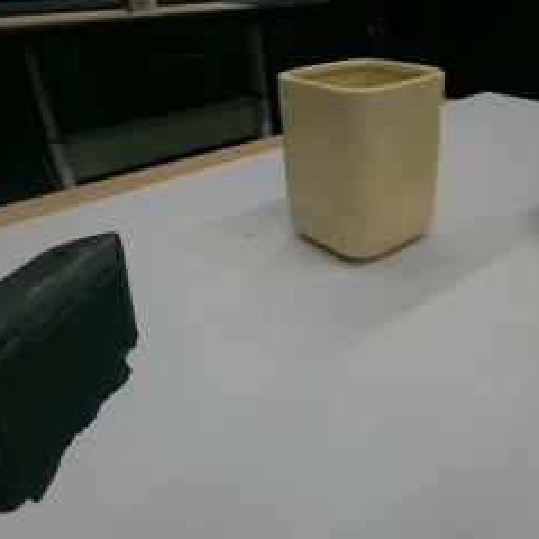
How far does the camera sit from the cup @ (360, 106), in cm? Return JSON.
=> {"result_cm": 25.8}
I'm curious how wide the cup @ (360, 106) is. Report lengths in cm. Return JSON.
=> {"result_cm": 9.5}
